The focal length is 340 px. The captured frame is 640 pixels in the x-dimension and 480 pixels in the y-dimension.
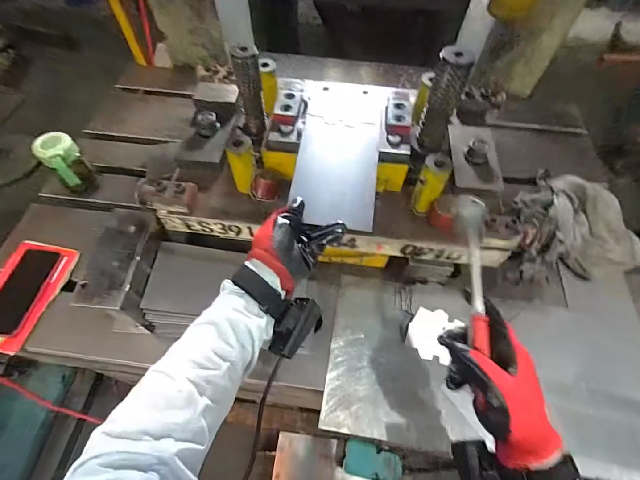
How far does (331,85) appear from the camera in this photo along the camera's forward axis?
24.22 inches

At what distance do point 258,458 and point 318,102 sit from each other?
4.049ft

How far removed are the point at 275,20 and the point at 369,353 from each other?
6.340 feet

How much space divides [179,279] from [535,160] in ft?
3.297

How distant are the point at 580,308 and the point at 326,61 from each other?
1275mm

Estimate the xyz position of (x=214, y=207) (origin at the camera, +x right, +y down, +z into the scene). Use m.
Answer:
(-0.185, -0.058, 0.601)

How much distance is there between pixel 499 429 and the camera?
0.327 metres

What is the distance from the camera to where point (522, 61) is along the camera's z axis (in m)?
0.859

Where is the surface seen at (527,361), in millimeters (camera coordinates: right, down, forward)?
(205, 120, 338)

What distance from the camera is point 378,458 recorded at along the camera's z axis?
111.9cm

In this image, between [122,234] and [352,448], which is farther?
[352,448]

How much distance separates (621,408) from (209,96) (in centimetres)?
87.8

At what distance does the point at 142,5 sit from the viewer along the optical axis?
3.492ft

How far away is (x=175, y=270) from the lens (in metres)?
0.611

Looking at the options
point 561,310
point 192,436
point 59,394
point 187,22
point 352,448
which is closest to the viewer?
point 192,436

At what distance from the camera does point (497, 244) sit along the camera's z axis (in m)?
0.510

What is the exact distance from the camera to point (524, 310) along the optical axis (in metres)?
0.631

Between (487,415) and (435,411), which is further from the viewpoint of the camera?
(435,411)

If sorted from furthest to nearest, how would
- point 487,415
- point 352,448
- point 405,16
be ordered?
point 405,16
point 352,448
point 487,415

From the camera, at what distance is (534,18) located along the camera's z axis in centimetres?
78.8

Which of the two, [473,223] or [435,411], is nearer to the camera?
[473,223]

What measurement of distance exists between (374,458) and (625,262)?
91.3cm

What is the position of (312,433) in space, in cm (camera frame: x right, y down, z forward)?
(-2.6, 66.1, 116.5)
